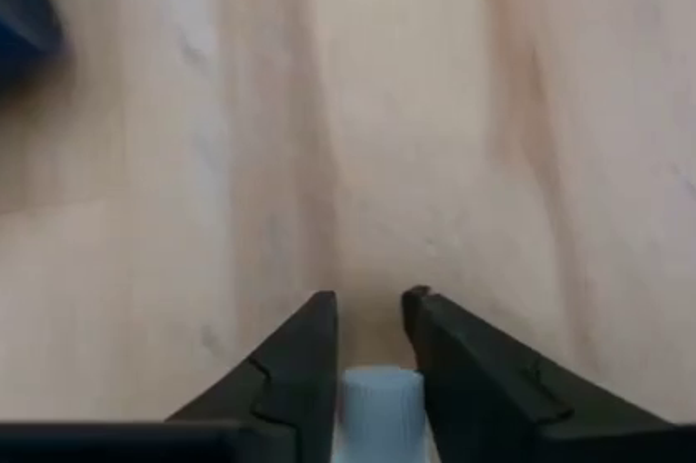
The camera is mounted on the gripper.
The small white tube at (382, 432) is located 0.9 inches from the end effector's fingertips.
